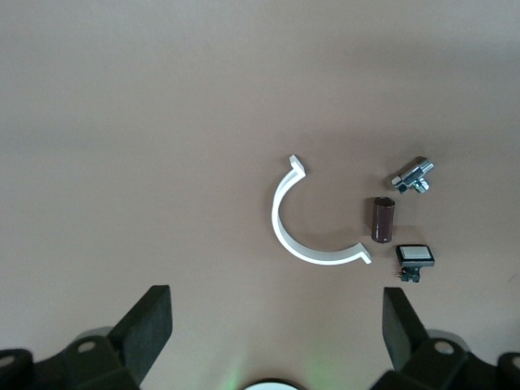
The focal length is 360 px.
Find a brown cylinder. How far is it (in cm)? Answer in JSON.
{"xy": [384, 206], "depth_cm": 49.9}
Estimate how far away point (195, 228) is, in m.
0.539
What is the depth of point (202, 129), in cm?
48.0
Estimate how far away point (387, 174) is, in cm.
50.6
